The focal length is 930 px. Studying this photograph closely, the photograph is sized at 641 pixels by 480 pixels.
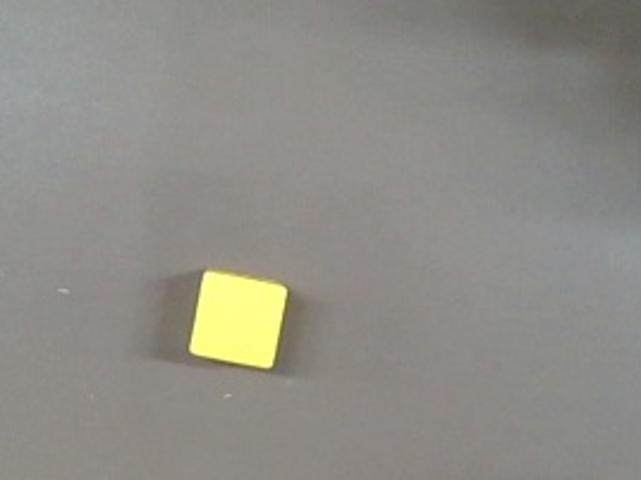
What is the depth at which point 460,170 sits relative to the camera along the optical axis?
595mm

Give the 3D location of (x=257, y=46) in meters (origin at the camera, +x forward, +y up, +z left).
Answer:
(0.582, 0.117, 0.040)

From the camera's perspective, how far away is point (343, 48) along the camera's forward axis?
587 mm

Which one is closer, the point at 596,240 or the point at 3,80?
the point at 3,80

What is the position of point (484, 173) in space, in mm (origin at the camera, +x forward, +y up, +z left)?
(596, 40, -100)

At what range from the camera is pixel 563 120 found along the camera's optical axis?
1.973ft

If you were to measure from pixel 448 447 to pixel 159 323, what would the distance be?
202 mm

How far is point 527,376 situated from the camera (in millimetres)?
600

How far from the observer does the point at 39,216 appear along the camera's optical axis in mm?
567

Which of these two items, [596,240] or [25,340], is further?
[596,240]

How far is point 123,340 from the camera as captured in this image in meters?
0.57

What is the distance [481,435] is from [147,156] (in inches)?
10.88

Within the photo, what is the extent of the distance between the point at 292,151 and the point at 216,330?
0.413 ft

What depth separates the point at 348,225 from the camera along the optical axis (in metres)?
0.59

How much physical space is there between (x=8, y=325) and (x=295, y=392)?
18.7cm

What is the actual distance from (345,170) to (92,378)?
0.674 feet

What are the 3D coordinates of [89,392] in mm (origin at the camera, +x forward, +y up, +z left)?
(571, -97, 146)

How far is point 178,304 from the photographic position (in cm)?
57.7

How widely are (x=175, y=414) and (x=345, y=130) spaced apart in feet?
0.68

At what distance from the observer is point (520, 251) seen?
599 mm
